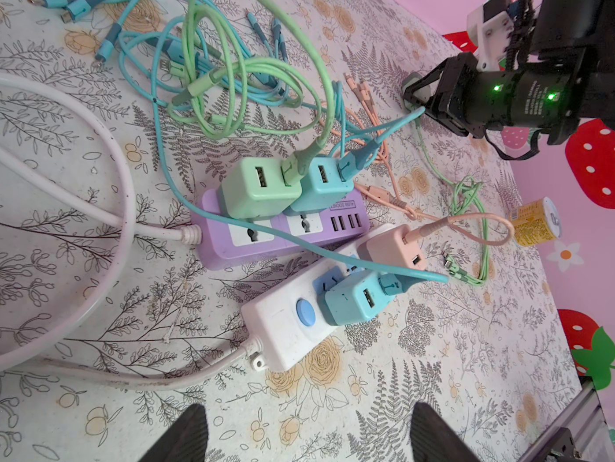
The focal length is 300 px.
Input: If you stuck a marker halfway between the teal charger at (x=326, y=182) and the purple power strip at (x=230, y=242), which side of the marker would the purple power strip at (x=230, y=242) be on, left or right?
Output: left
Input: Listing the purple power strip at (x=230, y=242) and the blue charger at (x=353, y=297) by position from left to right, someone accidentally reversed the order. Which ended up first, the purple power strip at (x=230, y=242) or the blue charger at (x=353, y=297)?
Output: the blue charger
